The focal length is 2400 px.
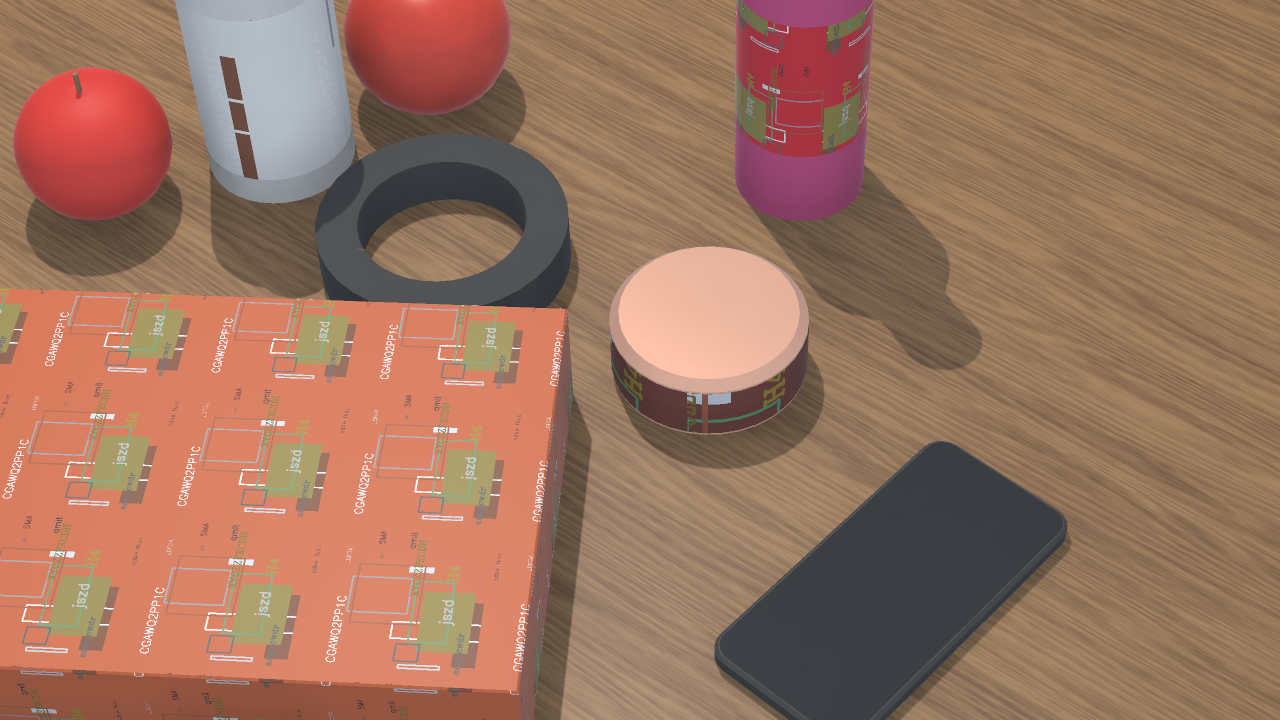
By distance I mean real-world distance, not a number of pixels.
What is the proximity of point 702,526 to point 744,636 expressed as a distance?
64 millimetres

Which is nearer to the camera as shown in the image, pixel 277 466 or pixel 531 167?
pixel 277 466

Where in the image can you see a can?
(709, 340)

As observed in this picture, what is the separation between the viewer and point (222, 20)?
103.7cm

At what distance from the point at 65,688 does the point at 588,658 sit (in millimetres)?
200

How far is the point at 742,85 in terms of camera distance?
3.488ft

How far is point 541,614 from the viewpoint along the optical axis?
93.8cm

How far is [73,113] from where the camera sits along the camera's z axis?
1068mm

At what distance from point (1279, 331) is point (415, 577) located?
404mm

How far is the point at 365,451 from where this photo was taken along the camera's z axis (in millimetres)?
945

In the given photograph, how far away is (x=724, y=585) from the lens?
0.96 meters

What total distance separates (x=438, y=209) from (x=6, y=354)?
0.22 metres

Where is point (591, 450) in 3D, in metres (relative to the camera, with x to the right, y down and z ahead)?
(-0.020, 0.038, 1.013)

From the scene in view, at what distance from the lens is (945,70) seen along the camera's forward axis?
1168 mm

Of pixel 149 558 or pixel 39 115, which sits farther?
pixel 39 115

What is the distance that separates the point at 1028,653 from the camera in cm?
93.8

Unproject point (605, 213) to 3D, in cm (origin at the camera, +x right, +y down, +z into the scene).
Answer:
(-1.6, -6.8, 110.8)

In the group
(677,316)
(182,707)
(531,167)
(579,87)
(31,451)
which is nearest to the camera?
(182,707)
